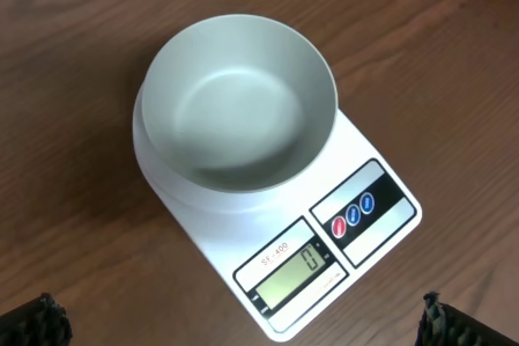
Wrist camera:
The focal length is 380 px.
(1) what's the side-to-side gap from the fingers to the display
Report lengths in metres. Roughly is fine.
Solution: 0.04 m right
(2) Give me the depth of the display. Report lengths in metres. Roughly is fine.
Solution: 0.27 m
(3) To grab the white scale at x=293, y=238, do I steer left or right?
Solution: right
(4) How far does the white scale lie from the point of view of this shot in metres? Roughly is fine.
Solution: 0.27 m
